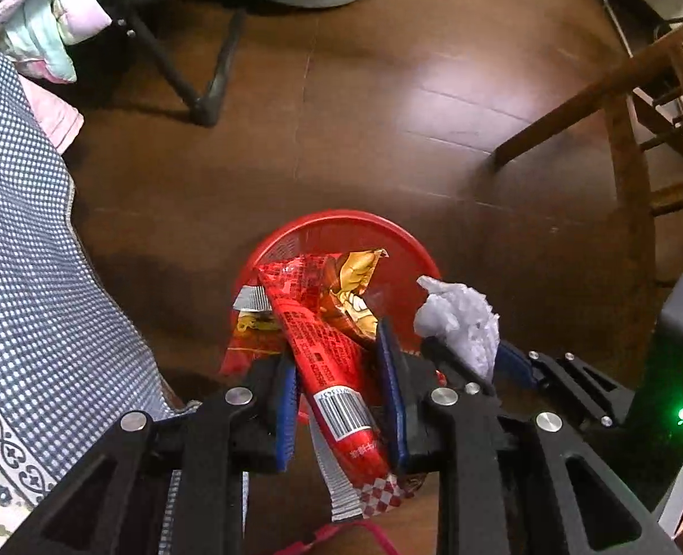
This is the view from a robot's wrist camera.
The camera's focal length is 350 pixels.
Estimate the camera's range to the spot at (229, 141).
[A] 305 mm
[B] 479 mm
[B] 479 mm
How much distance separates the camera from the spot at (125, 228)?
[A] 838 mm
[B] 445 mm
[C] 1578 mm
[B] 445 mm
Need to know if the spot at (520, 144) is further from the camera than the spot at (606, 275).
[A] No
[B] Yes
[A] No
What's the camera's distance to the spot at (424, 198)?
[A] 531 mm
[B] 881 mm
[A] 531 mm
